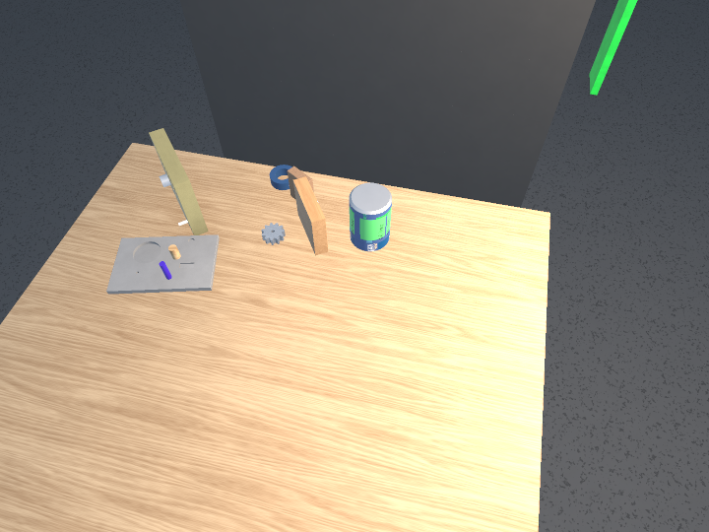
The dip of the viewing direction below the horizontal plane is 54 degrees.
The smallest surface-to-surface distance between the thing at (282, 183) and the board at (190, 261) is 16 cm.
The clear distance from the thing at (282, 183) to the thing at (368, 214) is 16 cm.
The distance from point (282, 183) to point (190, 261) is 24 cm.
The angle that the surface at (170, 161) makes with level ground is 0 degrees.
